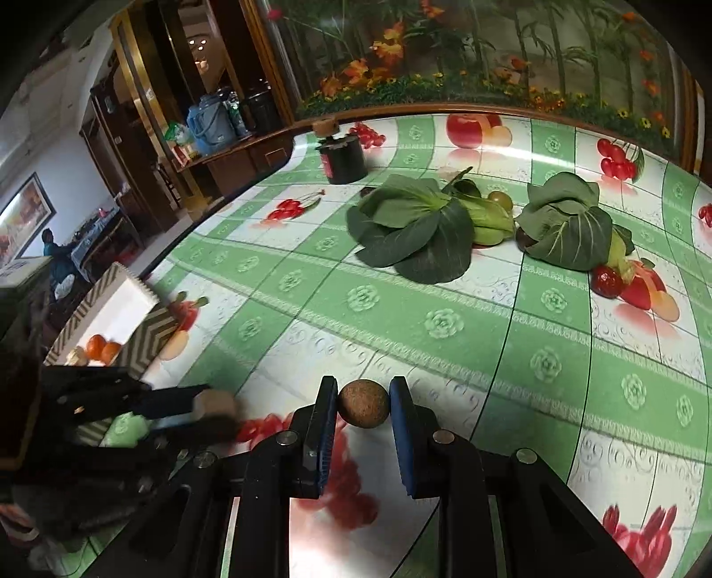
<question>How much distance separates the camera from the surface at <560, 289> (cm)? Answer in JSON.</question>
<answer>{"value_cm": 15.3}</answer>
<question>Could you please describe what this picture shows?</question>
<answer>A black two-fingered gripper holds a small round brown object above a table with a green and white fruit-patterned cloth, with leafy green vegetables, a dark jar and a patterned box around it.</answer>
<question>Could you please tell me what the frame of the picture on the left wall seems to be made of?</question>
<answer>The frame seems to be made of dark wood.</answer>
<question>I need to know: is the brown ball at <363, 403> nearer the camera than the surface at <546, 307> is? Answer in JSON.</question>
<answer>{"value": true}</answer>
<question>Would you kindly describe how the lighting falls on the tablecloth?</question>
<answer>Bright, with some glare and shiny reflections.</answer>
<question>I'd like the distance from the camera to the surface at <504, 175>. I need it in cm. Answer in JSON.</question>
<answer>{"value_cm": 26.4}</answer>
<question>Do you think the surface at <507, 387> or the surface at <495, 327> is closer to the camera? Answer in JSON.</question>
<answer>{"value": "surface at <507, 387>"}</answer>
